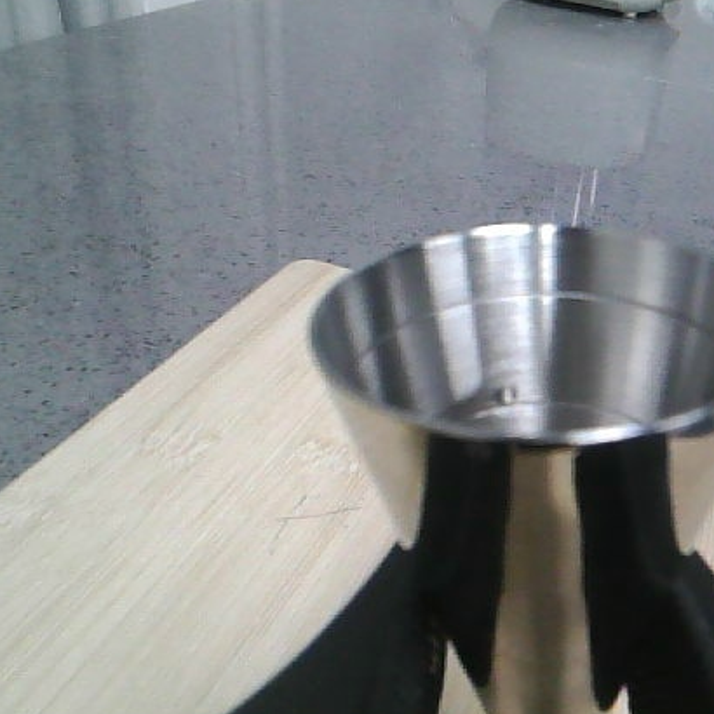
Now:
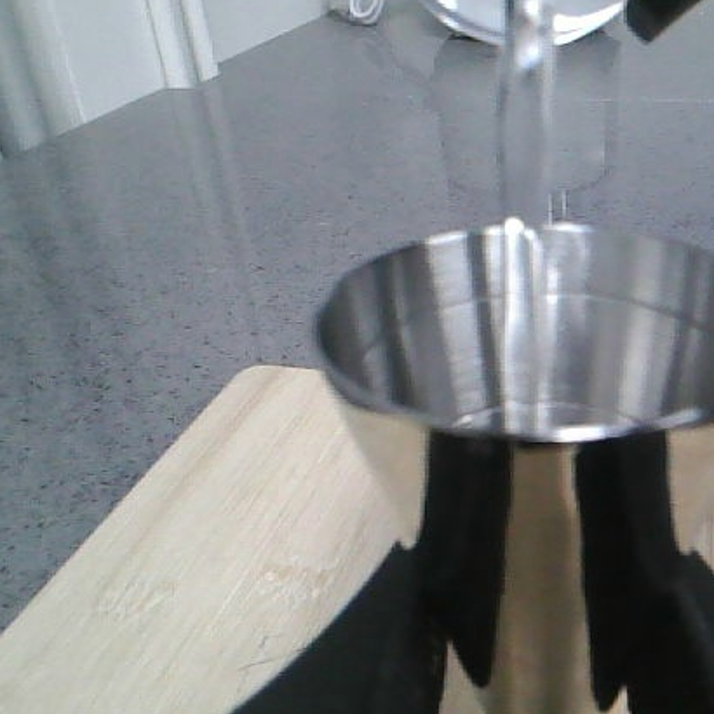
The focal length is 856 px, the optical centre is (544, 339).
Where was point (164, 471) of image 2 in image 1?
[214, 337]
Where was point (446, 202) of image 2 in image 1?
[497, 148]
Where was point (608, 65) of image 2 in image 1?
[665, 50]
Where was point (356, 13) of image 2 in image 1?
out of view
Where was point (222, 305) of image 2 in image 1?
[271, 204]
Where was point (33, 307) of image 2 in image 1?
[87, 173]
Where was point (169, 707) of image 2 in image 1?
[209, 541]
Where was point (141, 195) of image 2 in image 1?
[198, 90]
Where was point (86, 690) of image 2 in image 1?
[129, 514]
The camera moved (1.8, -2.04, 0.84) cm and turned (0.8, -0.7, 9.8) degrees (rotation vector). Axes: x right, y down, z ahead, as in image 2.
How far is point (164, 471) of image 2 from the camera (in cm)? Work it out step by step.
In image 1: (214, 337)
Lens distortion: small
Corrected for the turn = (214, 337) rotated by (-0.8, 0.7, -9.8) degrees = (231, 404)
Shift in x = 231 - 164 = 67 px
Pixels from centre = 231 - 544 = -313 px
Depth = (focal length * move right - pixels from centre * move ahead) / shift = (856 * 1.8 - (-313) * 0.84) / 67 = (1540.8 - (-262.92)) / 67 = 1803.72 / 67 = 26.9 cm
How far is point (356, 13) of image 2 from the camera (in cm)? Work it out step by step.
In image 1: out of view, so can't triangulate
Depth ~ 101.4 cm
